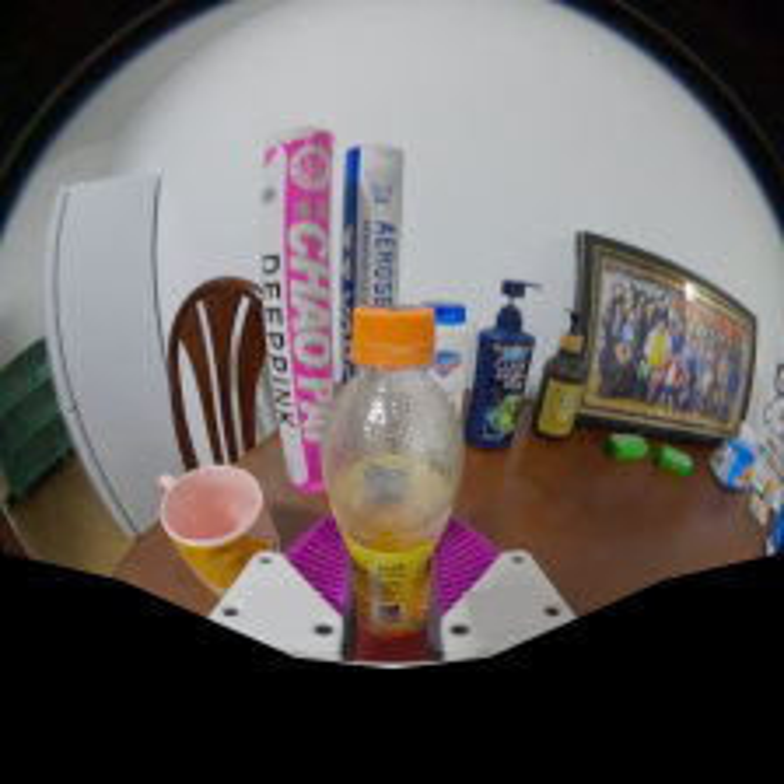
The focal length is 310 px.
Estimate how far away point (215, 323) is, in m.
0.62
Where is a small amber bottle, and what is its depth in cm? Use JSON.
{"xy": [565, 383], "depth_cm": 40.9}
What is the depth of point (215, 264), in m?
0.76
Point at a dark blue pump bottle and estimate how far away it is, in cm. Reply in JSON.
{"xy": [512, 362], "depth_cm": 37.6}
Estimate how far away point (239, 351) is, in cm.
62.1
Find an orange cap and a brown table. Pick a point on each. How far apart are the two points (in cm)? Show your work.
Orange cap: at (393, 337), depth ≈ 8.4 cm
Brown table: at (561, 516), depth ≈ 30.7 cm
Offset in the image plane ≈ 26.4 cm
Depth offset = 30.7 - 8.4 = 22.3 cm
Distance = √(offset in the image plane² + depth offset²) = √(26.4² + 22.3²) = 34.6 cm
